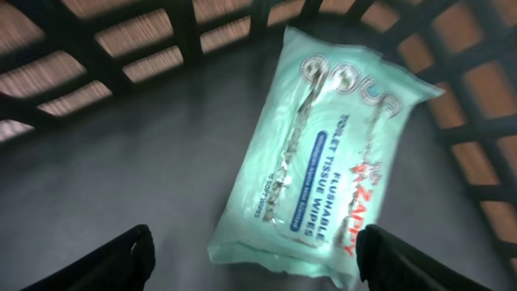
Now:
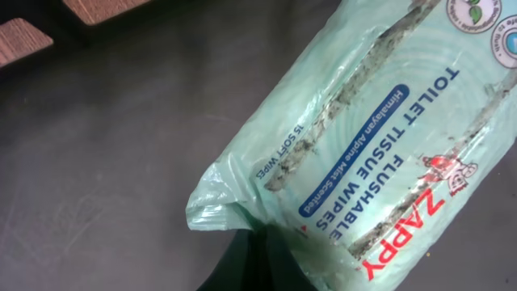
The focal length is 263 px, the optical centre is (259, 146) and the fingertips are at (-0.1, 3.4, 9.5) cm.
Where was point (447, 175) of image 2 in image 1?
[366, 174]
